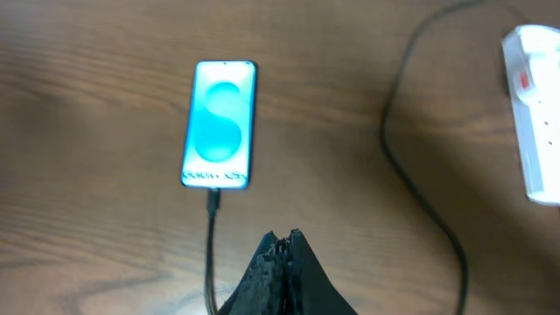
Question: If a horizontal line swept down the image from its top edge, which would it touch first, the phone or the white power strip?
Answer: the white power strip

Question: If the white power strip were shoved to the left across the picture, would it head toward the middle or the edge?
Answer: the middle

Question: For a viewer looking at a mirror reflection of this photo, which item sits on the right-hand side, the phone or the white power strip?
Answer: the phone

